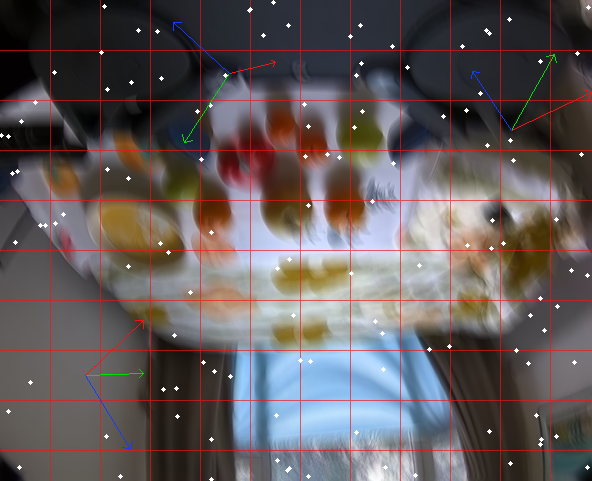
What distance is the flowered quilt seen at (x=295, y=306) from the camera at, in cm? about 107.1 cm
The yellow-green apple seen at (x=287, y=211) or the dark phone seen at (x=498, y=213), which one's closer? the yellow-green apple
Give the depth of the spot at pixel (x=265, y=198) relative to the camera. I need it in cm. about 38.7 cm
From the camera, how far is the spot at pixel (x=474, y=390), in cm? about 122.3 cm
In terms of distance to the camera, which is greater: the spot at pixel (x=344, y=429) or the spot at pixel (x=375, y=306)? the spot at pixel (x=344, y=429)
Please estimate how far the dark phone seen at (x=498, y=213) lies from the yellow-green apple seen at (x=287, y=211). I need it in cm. about 77.8 cm
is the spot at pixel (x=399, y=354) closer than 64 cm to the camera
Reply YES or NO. NO
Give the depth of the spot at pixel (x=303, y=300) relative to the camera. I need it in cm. about 103.5 cm
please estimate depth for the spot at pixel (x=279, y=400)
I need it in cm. about 143.3 cm
